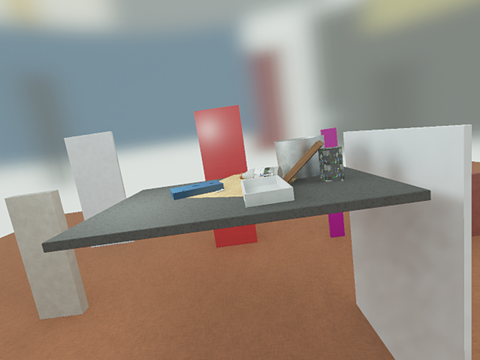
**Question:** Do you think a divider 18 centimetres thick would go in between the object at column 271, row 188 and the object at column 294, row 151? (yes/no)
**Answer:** no

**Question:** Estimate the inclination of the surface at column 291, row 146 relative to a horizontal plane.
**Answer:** 88°

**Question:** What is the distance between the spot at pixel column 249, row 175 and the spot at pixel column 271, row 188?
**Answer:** 21 centimetres

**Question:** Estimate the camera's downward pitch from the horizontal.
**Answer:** 9°

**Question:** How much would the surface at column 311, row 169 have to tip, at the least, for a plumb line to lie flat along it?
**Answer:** 2°

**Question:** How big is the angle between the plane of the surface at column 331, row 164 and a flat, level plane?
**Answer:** 90°

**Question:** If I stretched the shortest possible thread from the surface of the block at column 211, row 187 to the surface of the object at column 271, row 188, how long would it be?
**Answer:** 10 centimetres

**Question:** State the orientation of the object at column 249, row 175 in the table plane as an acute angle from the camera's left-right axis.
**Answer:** 28°

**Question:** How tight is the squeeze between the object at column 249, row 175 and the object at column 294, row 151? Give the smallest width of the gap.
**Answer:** 2 centimetres

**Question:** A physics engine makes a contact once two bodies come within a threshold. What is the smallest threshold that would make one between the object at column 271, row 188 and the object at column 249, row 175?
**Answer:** 5 centimetres

